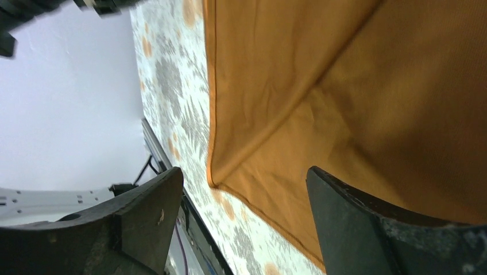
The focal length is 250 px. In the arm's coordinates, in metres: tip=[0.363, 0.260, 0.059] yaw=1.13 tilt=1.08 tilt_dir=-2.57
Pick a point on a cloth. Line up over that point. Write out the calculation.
Cloth: pixel (349, 79)
Spot straight below the gripper: (306, 151)
Gap right in the picture ≈ 0.027 m
Gap up in the picture ≈ 0.053 m
Picture right, in the arm's axes = (cos(yaw), sin(yaw)) = (cos(1.13), sin(1.13)) = (0.427, 0.904)
Picture up, in the arm's axes = (-sin(yaw), cos(yaw)) = (-0.904, 0.427)
Move = gap right × picture right + gap up × picture up = 0.027 × (0.427, 0.904) + 0.053 × (-0.904, 0.427) = (-0.036, 0.047) m
New position = tip + move = (0.363, 0.260) + (-0.036, 0.047) = (0.327, 0.307) m
Distance to move = √((-0.036)² + 0.047²) = 0.059 m
Lined up to begin with (within 0.02 m)? 0.059 ≥ 0.02, so no
